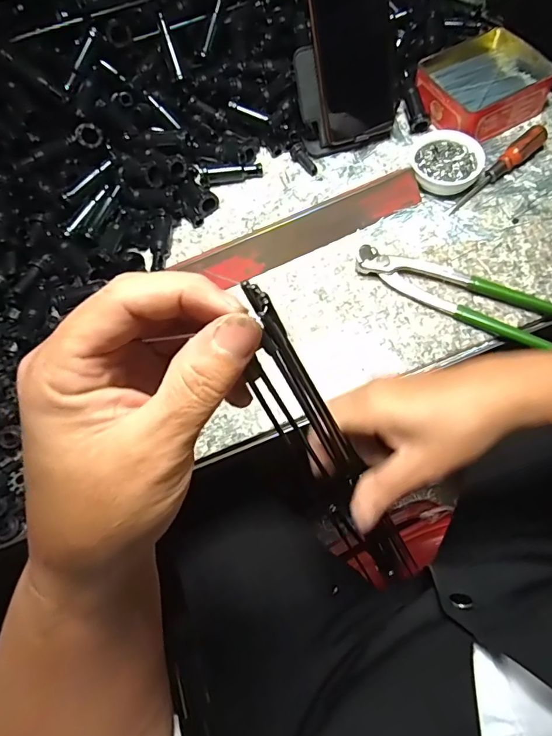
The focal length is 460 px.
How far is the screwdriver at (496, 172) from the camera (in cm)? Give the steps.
Opposite edges: (449, 214), (547, 131)
Physical size across the line of sight ≈ 13.1 cm
Size in the image = √((547 - 449)² + (214 - 131)²) = 128 px
Distance from the camera = focal length · physical size / size in the image = 460 · 13.1 / 128 = 47.1 cm
